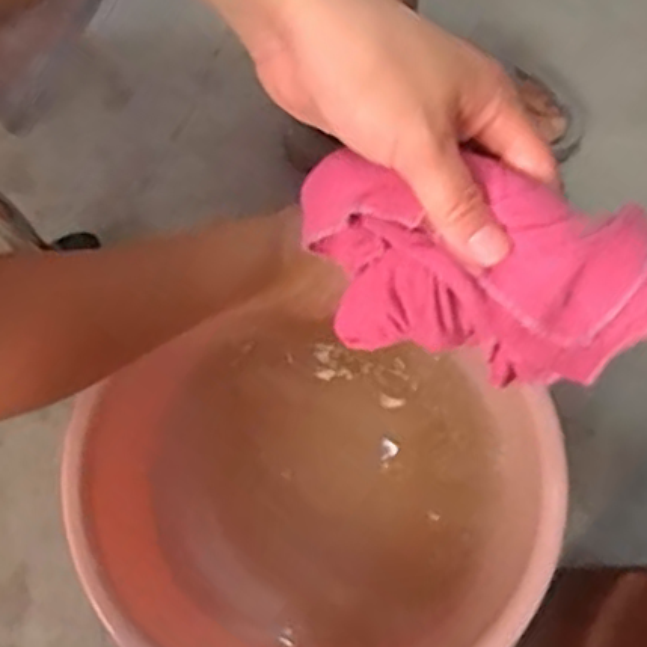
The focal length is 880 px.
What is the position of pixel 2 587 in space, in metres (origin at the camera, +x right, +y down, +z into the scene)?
(-0.281, 0.231, 0.750)

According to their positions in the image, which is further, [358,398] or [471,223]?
[358,398]

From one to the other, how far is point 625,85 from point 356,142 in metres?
0.639

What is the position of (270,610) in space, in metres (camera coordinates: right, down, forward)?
(-0.045, 0.243, 0.735)

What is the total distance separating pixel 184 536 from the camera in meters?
0.752

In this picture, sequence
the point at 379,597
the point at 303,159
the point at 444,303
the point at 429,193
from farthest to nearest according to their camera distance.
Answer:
the point at 303,159 > the point at 379,597 > the point at 444,303 > the point at 429,193

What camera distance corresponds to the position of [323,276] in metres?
0.590

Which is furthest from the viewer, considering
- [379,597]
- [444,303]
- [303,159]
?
[303,159]

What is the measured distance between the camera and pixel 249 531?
0.747m

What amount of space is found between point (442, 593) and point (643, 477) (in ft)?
0.686

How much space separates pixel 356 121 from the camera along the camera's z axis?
317mm

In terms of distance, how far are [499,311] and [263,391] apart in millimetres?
422

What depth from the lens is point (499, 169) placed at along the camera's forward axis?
0.340 m

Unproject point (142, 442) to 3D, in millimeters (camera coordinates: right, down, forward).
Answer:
(-138, 91, 666)

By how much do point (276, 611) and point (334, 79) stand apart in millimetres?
536

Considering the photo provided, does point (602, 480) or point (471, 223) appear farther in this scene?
point (602, 480)

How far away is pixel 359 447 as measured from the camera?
0.734m

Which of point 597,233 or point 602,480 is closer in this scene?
point 597,233

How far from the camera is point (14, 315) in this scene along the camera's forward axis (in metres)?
0.395

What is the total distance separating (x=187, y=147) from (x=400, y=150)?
590 millimetres

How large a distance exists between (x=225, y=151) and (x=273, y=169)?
0.051 meters

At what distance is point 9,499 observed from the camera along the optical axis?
0.769 metres

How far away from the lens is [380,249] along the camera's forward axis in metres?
0.379
